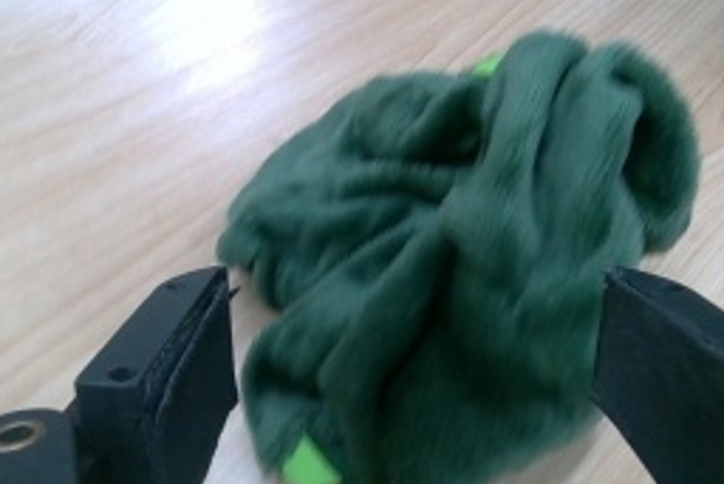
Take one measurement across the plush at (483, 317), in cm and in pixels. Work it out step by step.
Real span ≈ 12.9 cm
Endpoints: (412, 74), (525, 462)
Apparent span = √((525 - 412)² + (462 - 74)²) = 404 px
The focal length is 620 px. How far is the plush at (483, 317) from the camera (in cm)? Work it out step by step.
Depth = focal length · real span / apparent span = 620 · 12.9 / 404 = 19.8 cm
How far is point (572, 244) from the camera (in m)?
0.147
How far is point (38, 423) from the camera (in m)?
0.068
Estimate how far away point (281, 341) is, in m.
0.188
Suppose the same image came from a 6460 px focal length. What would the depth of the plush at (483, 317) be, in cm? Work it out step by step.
Depth = focal length · real span / apparent span = 6460 · 12.9 / 404 = 206.3 cm
